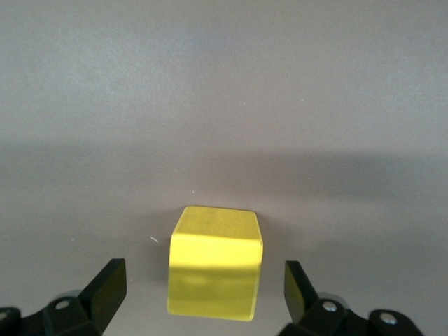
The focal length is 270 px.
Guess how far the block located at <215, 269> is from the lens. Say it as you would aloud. fourteen centimetres
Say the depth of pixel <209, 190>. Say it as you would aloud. nineteen centimetres
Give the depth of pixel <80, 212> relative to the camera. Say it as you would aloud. nineteen centimetres
